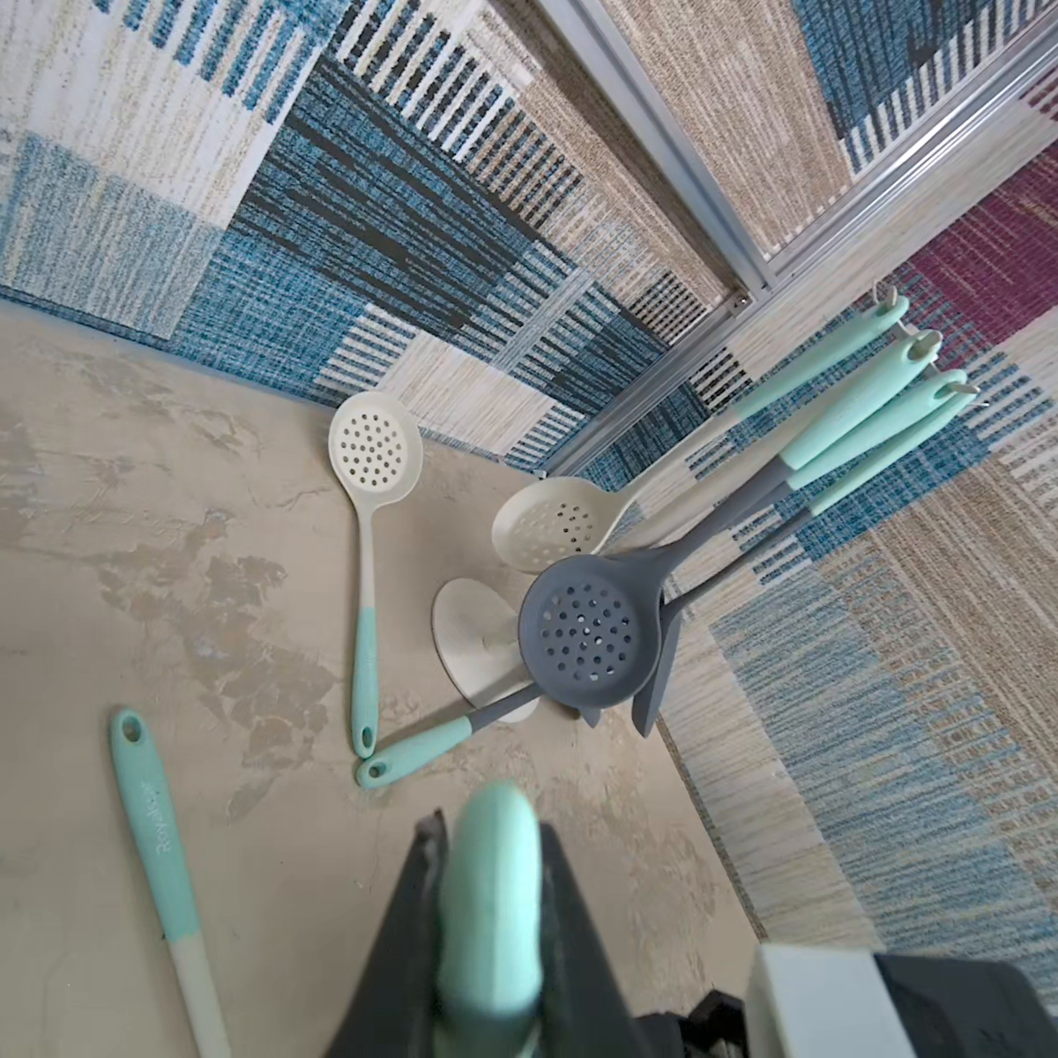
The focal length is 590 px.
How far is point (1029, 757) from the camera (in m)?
0.53
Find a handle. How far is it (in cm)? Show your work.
Location: (365, 674)
Endpoints: (364, 515), (364, 757)
Size in the image = 757 - 515 = 242 px
Real size ≈ 19.3 cm
Depth = focal length * real size / size in the image = 590 * 19.3 / 242 = 47.1 cm
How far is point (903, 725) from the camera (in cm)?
59.9
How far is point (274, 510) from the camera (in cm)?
47.0
